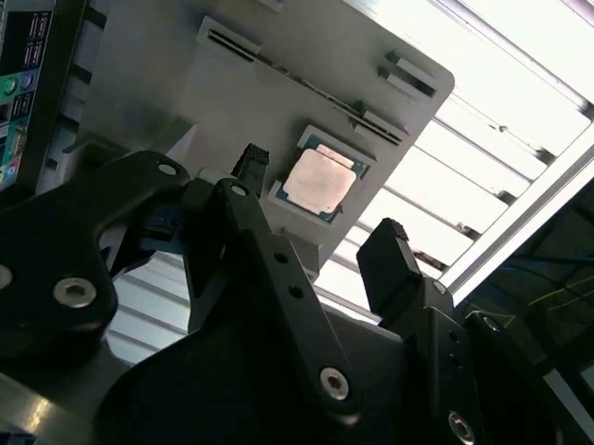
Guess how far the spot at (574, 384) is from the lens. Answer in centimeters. 112.9
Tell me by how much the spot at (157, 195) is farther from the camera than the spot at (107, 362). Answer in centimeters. 3.5
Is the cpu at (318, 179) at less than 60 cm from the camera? yes
